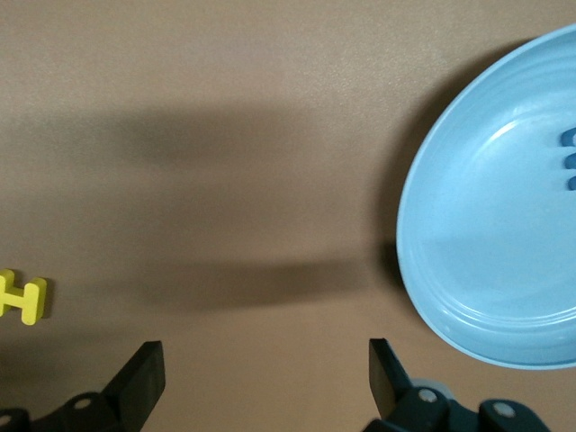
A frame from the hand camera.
Prompt: The blue plate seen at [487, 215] is the target. How far do I shift sideways and vertically to align in cm? No need to be exact.
Response: 13 right, 6 up

Prompt: In the direction the gripper is pointing, how far off is the blue plate in cm? No need to be exact. Number only.
Response: 5

